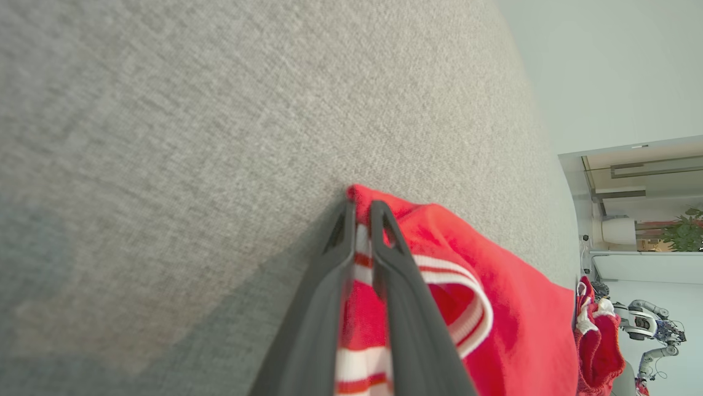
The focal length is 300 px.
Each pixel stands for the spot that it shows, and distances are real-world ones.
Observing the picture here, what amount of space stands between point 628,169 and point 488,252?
3.88m

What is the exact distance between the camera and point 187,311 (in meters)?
0.07

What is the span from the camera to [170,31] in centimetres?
6.8

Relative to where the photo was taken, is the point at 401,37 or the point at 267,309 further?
the point at 401,37

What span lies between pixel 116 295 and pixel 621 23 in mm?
757

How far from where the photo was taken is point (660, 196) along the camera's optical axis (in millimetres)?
2951

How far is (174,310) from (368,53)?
0.10 metres

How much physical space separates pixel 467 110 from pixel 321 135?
0.11 m

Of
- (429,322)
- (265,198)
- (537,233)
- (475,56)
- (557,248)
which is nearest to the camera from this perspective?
(429,322)

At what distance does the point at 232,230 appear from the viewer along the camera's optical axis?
79 millimetres

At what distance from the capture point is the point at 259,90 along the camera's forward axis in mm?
83

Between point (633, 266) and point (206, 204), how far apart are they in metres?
3.65

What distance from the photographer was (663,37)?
1.612ft

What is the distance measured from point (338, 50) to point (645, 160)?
12.786ft

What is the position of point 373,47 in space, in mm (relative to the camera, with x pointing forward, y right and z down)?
(115, 8, -58)

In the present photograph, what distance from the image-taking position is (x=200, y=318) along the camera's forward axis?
0.08 meters

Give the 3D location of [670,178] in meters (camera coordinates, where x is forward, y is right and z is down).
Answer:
(2.776, 3.103, -0.186)

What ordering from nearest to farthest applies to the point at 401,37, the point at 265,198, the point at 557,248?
the point at 265,198
the point at 401,37
the point at 557,248

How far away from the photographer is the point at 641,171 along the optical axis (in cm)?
286.1

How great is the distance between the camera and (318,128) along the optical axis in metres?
0.10

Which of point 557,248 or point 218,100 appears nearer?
point 218,100

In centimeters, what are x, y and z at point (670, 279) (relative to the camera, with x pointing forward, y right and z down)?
(250.2, 279.8, 71.4)

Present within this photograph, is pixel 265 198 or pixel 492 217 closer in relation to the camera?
pixel 265 198
